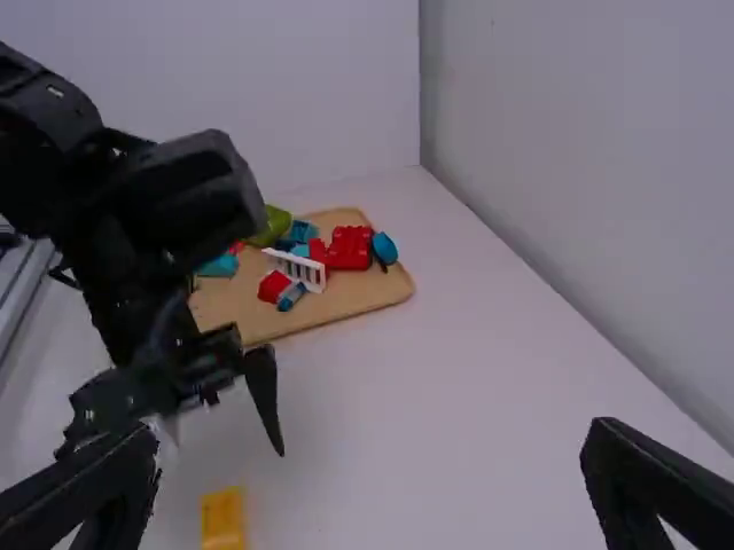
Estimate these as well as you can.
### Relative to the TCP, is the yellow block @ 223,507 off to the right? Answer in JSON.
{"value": false}

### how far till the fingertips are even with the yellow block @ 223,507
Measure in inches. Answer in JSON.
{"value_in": 6.8}

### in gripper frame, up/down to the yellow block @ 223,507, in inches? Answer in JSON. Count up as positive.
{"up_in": -9.8}

